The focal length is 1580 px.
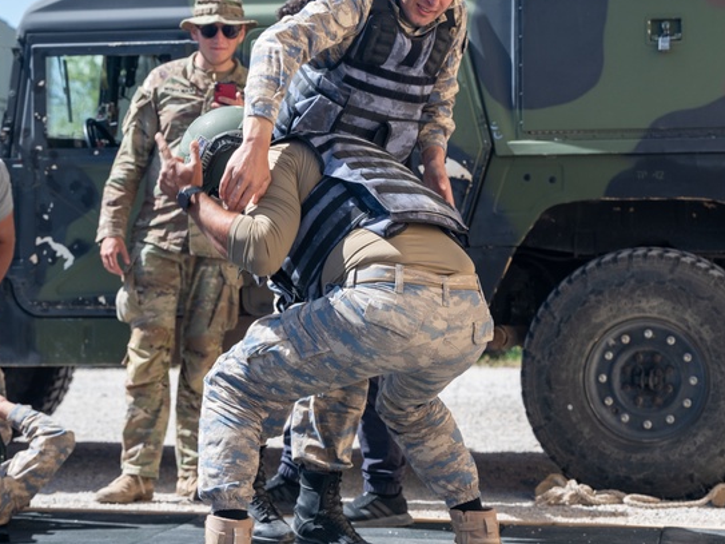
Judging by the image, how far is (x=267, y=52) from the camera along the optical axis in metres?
4.11

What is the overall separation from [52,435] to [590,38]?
2899 millimetres

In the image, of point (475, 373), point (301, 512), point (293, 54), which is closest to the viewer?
point (293, 54)

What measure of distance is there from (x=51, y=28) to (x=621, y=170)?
8.77 feet

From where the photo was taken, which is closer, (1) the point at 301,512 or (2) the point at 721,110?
(1) the point at 301,512

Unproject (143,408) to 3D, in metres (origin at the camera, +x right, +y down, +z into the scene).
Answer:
(-0.91, 0.57, 6.59)

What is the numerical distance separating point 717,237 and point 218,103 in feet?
7.44

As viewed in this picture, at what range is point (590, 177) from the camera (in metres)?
6.80

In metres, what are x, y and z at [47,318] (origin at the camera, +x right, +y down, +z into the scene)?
(-1.47, 0.22, 7.36)

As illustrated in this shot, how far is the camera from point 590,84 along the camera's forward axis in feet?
22.4

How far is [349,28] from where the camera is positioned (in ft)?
14.3

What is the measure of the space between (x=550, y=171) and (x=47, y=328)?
2444mm

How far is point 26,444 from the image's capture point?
906cm

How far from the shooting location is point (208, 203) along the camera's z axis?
4.22 meters

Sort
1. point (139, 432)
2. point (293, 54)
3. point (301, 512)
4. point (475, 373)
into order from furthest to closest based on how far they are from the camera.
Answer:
point (475, 373) > point (139, 432) > point (301, 512) > point (293, 54)

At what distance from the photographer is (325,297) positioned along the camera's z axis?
4175 millimetres

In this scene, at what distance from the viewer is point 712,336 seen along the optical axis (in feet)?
21.7

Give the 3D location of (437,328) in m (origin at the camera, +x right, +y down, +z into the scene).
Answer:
(0.20, 0.15, 4.15)

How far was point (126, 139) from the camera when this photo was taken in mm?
6610

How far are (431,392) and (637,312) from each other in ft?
8.28

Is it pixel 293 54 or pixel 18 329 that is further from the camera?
pixel 18 329

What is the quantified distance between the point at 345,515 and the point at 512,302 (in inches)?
83.0

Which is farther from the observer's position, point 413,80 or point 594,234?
point 594,234
